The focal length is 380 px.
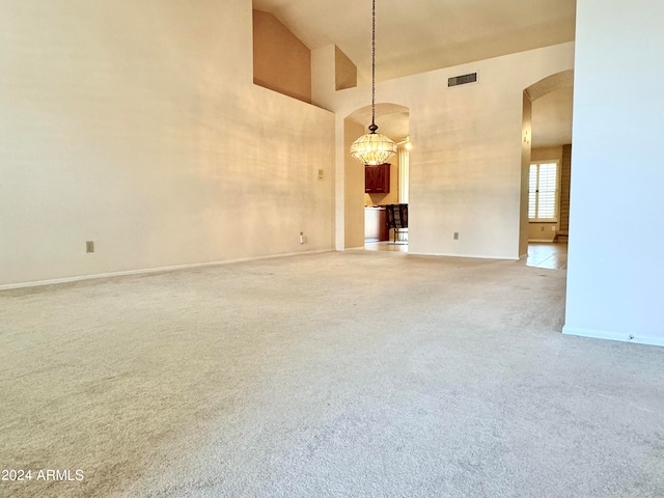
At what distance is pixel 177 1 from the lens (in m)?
4.58

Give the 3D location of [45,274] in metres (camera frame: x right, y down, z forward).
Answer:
(-2.75, 0.24, 3.61)

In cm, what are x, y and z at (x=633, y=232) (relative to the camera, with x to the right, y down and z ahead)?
(143, -8, 180)

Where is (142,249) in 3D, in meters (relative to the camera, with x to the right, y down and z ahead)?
(-2.18, 0.01, 4.34)

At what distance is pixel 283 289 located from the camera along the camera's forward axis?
321 centimetres

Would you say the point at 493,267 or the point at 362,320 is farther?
the point at 493,267

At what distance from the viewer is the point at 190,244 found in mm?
4828

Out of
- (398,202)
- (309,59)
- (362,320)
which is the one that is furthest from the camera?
(398,202)

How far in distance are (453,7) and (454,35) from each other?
0.61 m

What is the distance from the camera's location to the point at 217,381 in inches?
54.8

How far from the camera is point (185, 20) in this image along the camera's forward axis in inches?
184

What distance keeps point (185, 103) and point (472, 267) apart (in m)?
4.13

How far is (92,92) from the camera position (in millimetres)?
3848

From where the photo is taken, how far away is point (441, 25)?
610 cm

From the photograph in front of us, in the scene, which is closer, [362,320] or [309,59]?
[362,320]

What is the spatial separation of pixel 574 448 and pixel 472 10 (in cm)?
643

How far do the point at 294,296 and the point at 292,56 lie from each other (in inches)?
223

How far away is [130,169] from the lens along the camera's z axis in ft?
13.7

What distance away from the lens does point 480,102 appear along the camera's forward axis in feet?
18.9

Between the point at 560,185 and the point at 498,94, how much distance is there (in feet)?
20.4

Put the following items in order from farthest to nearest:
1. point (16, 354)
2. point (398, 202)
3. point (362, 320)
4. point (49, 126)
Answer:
point (398, 202), point (49, 126), point (362, 320), point (16, 354)

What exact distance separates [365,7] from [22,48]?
475 cm

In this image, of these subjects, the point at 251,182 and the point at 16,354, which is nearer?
the point at 16,354
